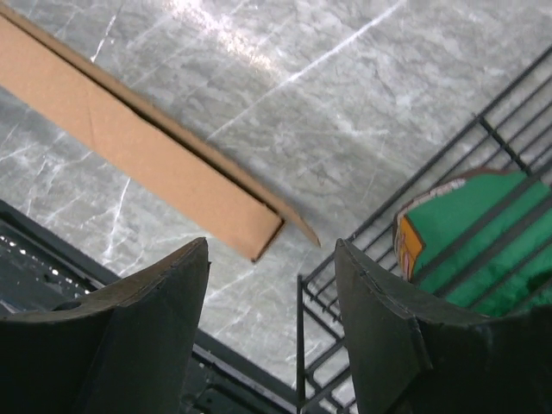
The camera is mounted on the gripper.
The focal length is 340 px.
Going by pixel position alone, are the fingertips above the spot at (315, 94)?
no
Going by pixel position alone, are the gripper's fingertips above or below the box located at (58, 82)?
below
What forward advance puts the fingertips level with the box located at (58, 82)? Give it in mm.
79
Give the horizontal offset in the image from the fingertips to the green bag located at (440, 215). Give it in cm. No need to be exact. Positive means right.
+11
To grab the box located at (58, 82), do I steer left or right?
left
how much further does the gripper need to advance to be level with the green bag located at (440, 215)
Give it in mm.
63
